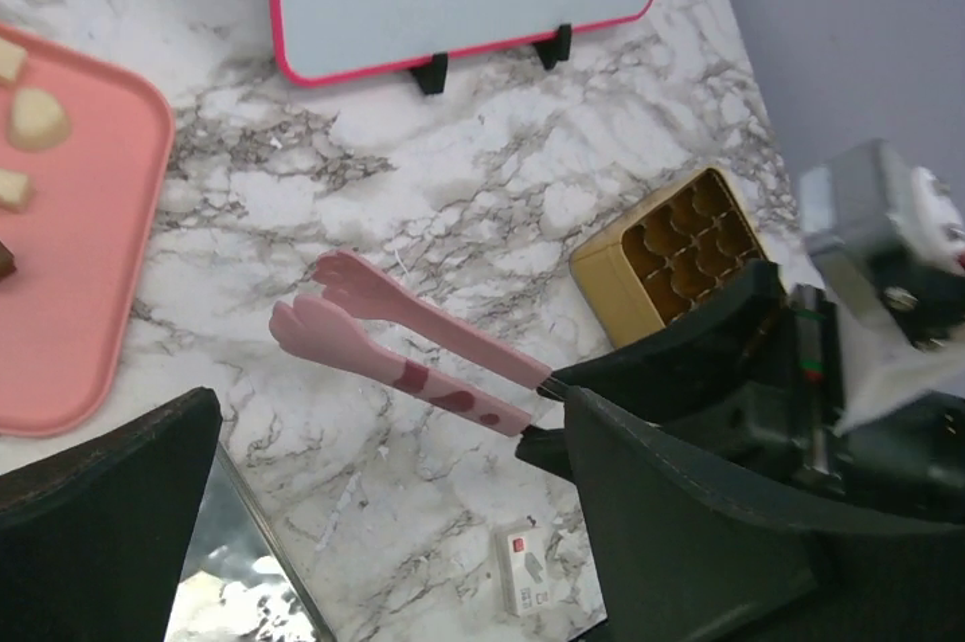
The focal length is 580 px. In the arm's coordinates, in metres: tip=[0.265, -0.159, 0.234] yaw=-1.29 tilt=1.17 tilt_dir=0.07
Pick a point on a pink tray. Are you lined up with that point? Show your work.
Pink tray: at (26, 339)
Spot straight below the gripper: (230, 443)
Error right in the image ≈ -0.110 m
Error up in the image ≈ 0.052 m
Image right, in the arm's axes = (cos(yaw), sin(yaw)) = (cos(-1.29), sin(-1.29)) = (0.277, -0.961)
Image up, in the arm's axes = (-sin(yaw), cos(yaw)) = (0.961, 0.277)
Move = error right * image right + error up * image up = -0.110 * (0.277, -0.961) + 0.052 * (0.961, 0.277) = (0.020, 0.120) m
Goal = tip + move = (0.265, -0.159) + (0.020, 0.120) = (0.285, -0.039) m
Distance to move = sqrt(0.020^2 + 0.120^2) = 0.122 m
Lined up (within 0.02 m)? 0.122 >= 0.02, so no
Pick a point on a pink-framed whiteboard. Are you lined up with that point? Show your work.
Pink-framed whiteboard: at (347, 38)
Spot straight below the gripper: (230, 443)
Error right in the image ≈ 0.048 m
Error up in the image ≈ 0.269 m
Image right, in the arm's axes = (cos(yaw), sin(yaw)) = (cos(-1.29), sin(-1.29)) = (0.277, -0.961)
Image up, in the arm's axes = (-sin(yaw), cos(yaw)) = (0.961, 0.277)
Move = error right * image right + error up * image up = 0.048 * (0.277, -0.961) + 0.269 * (0.961, 0.277) = (0.272, 0.028) m
Goal = tip + move = (0.265, -0.159) + (0.272, 0.028) = (0.537, -0.131) m
Distance to move = sqrt(0.272^2 + 0.028^2) = 0.273 m
Lined up (within 0.02 m)? 0.273 >= 0.02, so no
